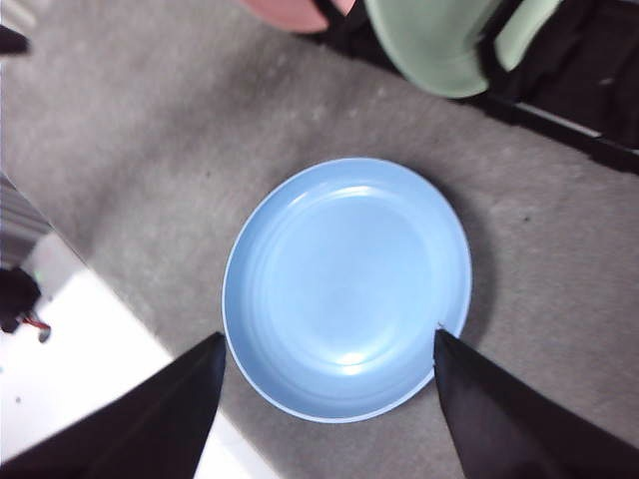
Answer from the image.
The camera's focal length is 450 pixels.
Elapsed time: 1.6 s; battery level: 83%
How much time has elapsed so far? The elapsed time is 1.6 seconds.
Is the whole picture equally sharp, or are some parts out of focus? Some edges are blurry.
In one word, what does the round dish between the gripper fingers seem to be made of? Plastic
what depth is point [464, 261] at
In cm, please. 30.7
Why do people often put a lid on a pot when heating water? A lid traps heat and steam, so the water boils sooner.
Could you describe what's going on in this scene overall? A light blue plate lies on a rough grey surface, with two dark gripper fingers reaching in from the bottom of the view. At the top, pink and pale green dishes sit in a black rack. A white area and a small dark object appear on the left.
